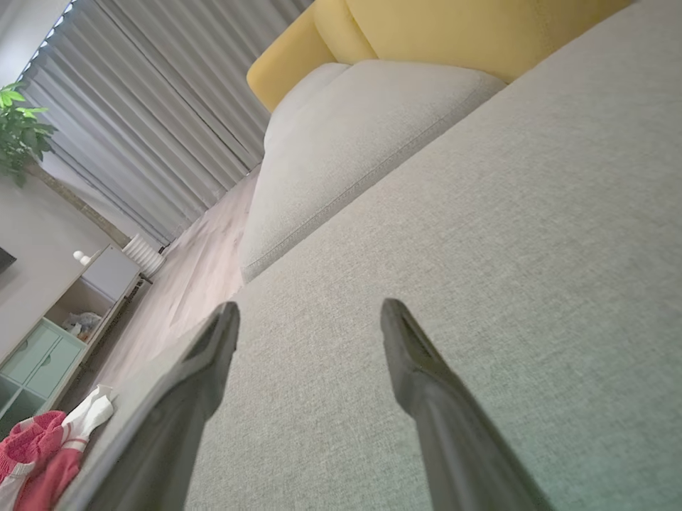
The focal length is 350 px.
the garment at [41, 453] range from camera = 362 mm.
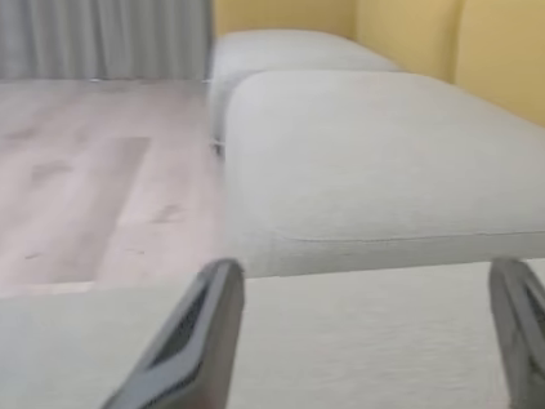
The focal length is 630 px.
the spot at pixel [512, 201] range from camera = 682 mm.
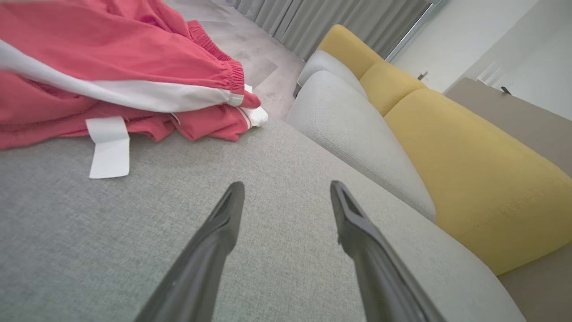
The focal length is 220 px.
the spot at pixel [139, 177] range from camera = 173 mm.
